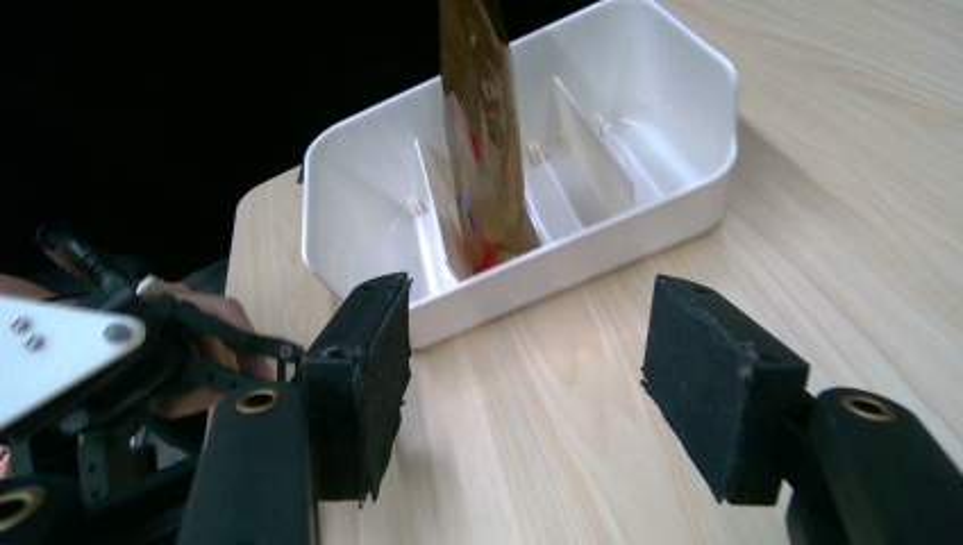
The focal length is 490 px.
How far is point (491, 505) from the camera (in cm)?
23.9
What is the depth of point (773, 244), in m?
0.27
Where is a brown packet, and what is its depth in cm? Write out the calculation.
Location: (500, 235)
Opposite edges: (448, 138), (517, 127)
Apparent size = √((517 − 448)² + (138 − 127)²) = 70 px
Physical size ≈ 3.6 cm
Depth = focal length × physical size / apparent size = 490 × 3.6 / 70 = 25.2 cm
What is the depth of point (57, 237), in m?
0.20
